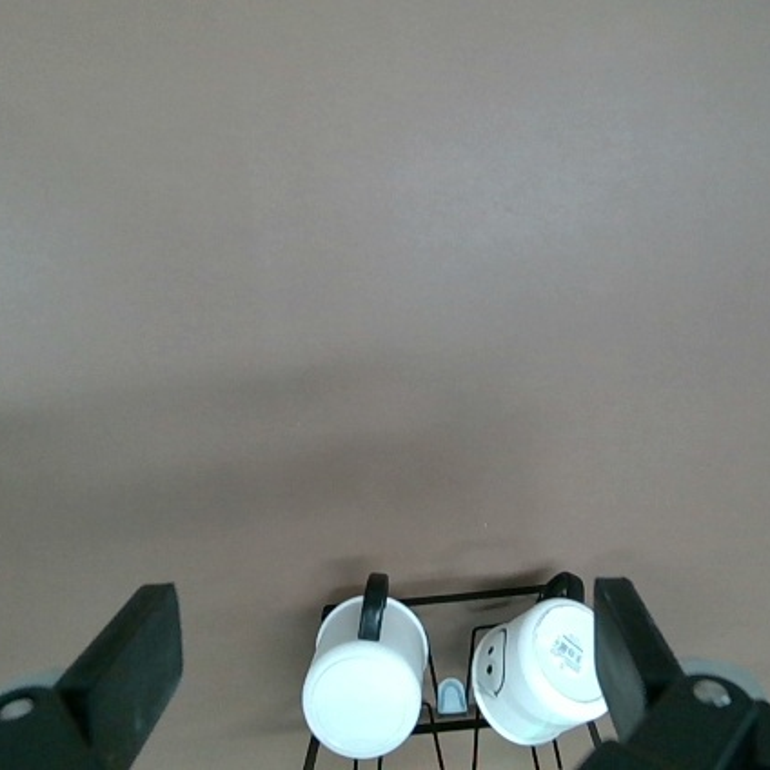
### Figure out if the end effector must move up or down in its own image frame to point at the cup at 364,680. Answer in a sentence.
For the fingers to point right at the cup at 364,680, the wrist-cam view says move down.

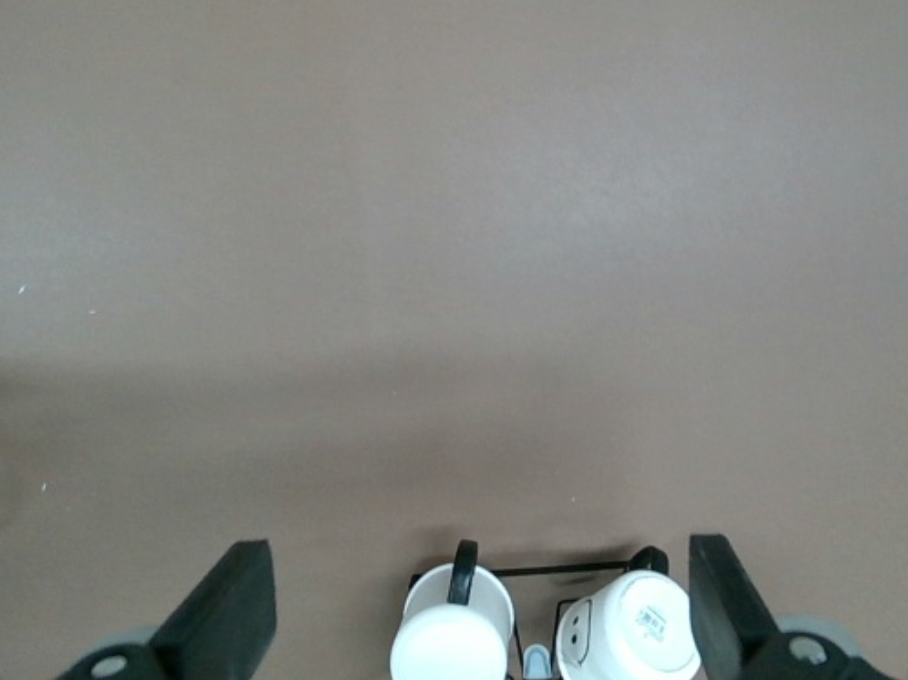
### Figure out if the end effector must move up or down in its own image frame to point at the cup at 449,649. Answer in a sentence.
For the fingers to point right at the cup at 449,649, the wrist-cam view says move down.

